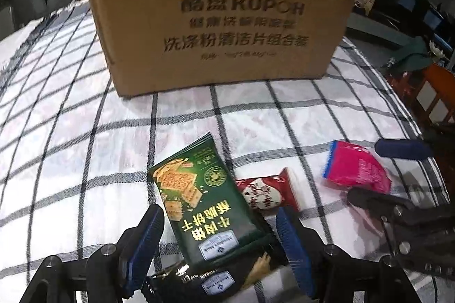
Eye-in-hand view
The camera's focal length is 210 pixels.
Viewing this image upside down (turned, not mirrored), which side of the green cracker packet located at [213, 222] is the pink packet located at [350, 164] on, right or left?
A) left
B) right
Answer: A)
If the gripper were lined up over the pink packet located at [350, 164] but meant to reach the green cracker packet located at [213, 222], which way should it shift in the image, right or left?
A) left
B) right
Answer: A)
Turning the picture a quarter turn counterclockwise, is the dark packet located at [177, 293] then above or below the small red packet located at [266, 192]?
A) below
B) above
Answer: A)
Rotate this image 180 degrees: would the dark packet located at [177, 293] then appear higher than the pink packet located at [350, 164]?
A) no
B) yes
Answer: B)
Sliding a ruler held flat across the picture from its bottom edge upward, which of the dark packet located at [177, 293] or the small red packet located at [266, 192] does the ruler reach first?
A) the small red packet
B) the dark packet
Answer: B)
